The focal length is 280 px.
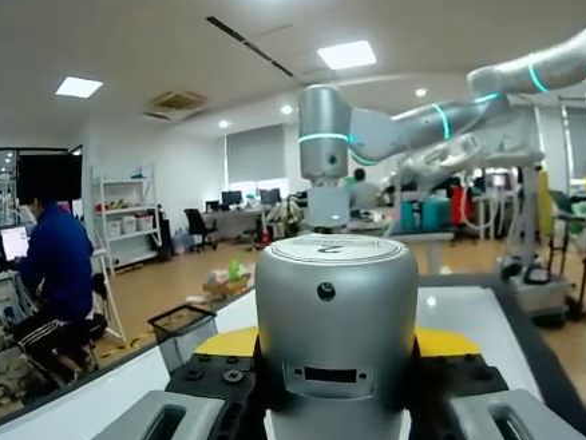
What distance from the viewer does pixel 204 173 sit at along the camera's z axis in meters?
5.86

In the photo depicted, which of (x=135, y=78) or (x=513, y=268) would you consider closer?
(x=513, y=268)

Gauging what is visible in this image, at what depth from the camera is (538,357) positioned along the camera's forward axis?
25.4 centimetres

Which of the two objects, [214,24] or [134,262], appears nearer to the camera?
[214,24]

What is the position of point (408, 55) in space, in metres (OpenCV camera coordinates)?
(1.358, -2.053, 2.865)

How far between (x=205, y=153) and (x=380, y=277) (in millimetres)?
6308

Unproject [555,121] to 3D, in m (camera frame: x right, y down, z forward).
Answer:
(4.305, -1.661, 2.976)

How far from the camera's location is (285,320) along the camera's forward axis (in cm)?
7.5

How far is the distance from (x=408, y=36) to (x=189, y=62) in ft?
8.24

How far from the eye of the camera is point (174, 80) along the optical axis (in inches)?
128.77

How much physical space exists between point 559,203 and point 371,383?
100.55 inches

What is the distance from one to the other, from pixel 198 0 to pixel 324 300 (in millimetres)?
2579

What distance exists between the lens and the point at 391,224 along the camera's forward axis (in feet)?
5.51

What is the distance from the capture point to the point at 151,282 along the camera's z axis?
343.8cm

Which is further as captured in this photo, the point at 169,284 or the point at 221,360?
the point at 169,284

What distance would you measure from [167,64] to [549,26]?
4.27 m

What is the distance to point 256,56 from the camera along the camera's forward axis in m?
2.93

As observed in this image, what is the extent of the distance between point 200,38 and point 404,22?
205.4 cm

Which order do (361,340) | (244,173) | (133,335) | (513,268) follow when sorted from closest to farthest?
1. (361,340)
2. (513,268)
3. (133,335)
4. (244,173)

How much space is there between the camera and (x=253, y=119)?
528.4 cm

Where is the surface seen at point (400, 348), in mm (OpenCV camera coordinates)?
(30, 38, 73)

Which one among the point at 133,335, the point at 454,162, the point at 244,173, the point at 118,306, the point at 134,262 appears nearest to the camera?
the point at 454,162

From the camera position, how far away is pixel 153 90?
340.7 cm
